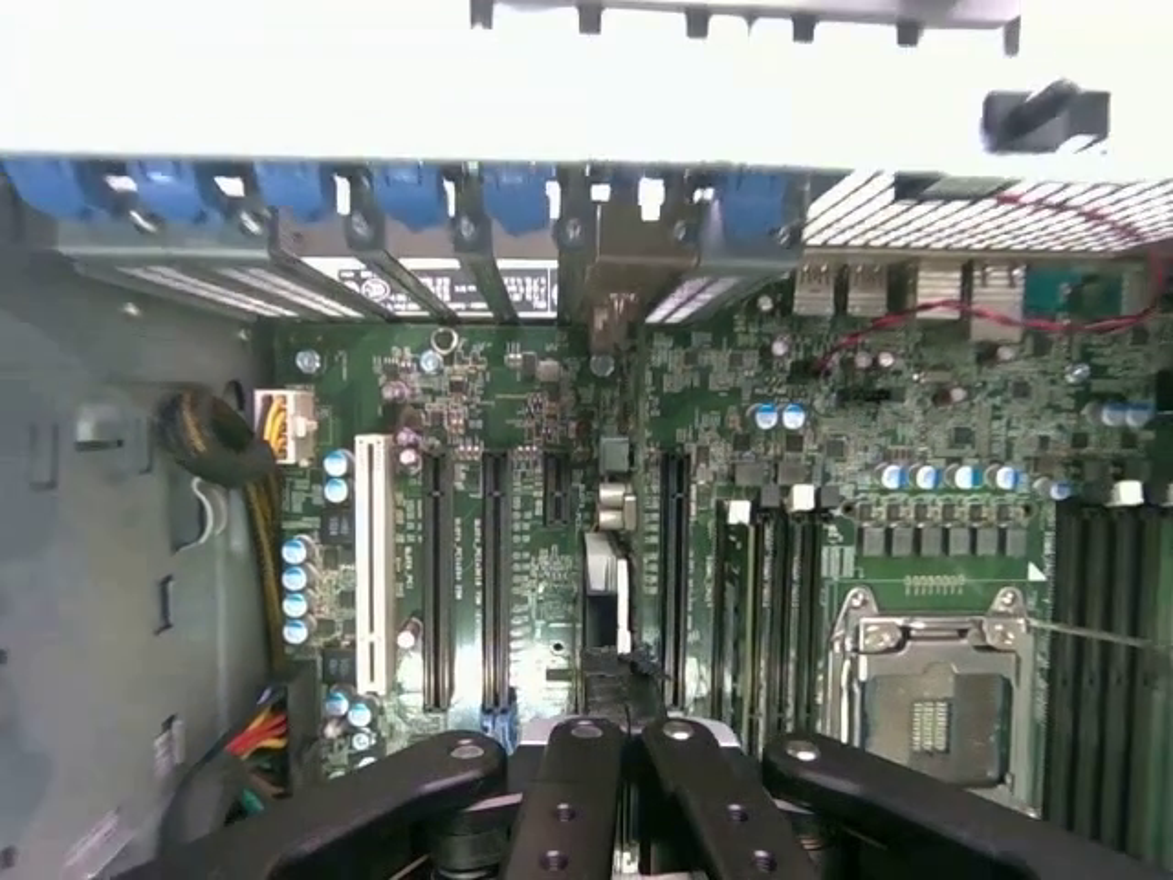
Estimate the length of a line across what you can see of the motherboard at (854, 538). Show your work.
True size ≈ 30.8 cm
Edge pixels: (286, 538), (1161, 538)
Size in the image = 1161 - 286 = 875 px
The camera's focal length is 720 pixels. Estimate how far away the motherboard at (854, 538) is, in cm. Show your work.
Depth = focal length · true size / size in the image = 720 · 30.8 / 875 = 25.3 cm
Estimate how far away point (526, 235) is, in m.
0.139
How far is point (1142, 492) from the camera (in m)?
0.248
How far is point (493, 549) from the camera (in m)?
0.250
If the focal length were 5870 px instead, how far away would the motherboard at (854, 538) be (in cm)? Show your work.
Depth = focal length · true size / size in the image = 5870 · 30.8 / 875 = 206.6 cm
